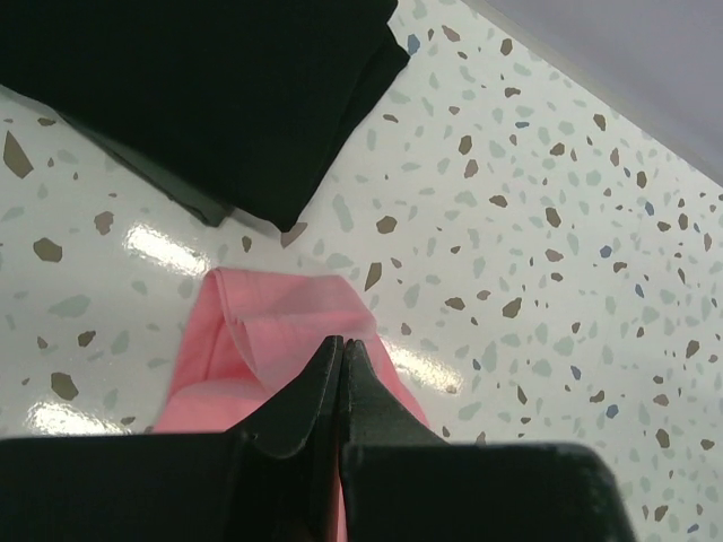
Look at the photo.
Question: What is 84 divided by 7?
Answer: It is 12.

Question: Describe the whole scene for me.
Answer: A dark gripper reaches in from the bottom of the view over a piece of pink cloth. A neatly folded black cloth lies at the upper left. Both rest on a shiny white surface speckled with brown, grey-green and blue chips.

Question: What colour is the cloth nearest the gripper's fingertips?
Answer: The cloth nearest the fingertips is pink.

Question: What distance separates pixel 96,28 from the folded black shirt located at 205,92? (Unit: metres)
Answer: 0.078 m.

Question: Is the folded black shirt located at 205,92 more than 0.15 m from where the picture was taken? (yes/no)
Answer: Yes.

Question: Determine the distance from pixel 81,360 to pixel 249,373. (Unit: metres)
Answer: 0.112 m.

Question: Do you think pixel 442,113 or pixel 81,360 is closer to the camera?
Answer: Pixel 81,360.

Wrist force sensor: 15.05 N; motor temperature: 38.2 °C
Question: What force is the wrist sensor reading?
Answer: 15.05 N

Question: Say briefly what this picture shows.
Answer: A gripper is positioned over a pink cloth on a speckled white surface, with a folded black cloth nearby.

